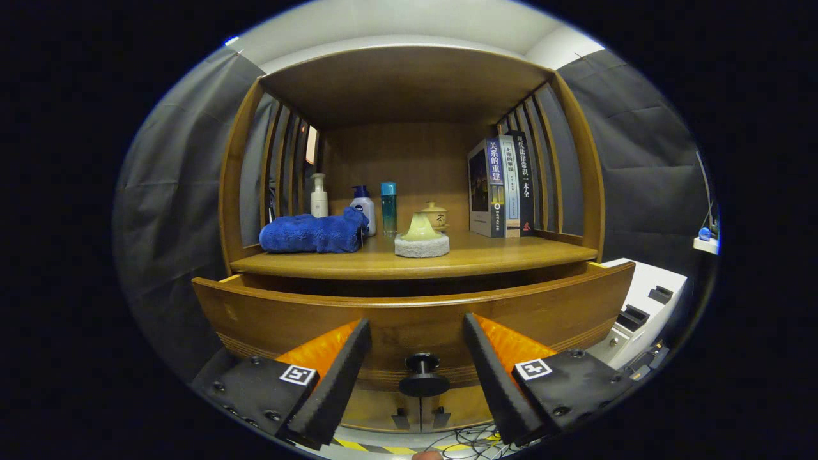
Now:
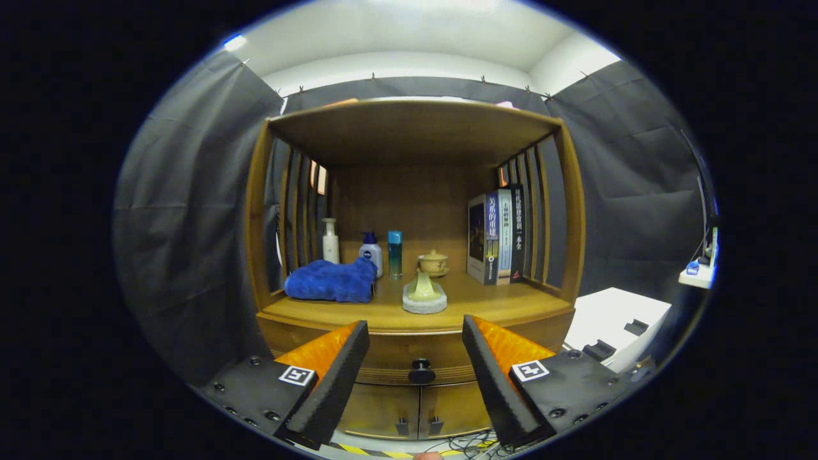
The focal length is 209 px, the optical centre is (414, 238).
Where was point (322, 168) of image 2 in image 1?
[312, 129]
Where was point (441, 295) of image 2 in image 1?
[441, 236]
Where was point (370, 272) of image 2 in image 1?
[358, 218]
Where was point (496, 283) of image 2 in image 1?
[504, 235]
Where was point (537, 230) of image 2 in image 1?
[545, 180]
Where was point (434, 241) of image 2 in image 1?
[432, 195]
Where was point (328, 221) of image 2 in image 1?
[317, 176]
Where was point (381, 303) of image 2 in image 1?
[371, 252]
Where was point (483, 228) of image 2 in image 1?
[486, 174]
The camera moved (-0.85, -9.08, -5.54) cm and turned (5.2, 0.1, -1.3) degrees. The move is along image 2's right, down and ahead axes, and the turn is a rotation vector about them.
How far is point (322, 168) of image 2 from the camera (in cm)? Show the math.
Same point in image 1: (312, 129)
Lens distortion: too large to triangulate
Depth ≈ 59.6 cm
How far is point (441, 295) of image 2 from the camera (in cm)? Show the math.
Same point in image 1: (441, 236)
Lens distortion: too large to triangulate
Depth ≈ 36.2 cm
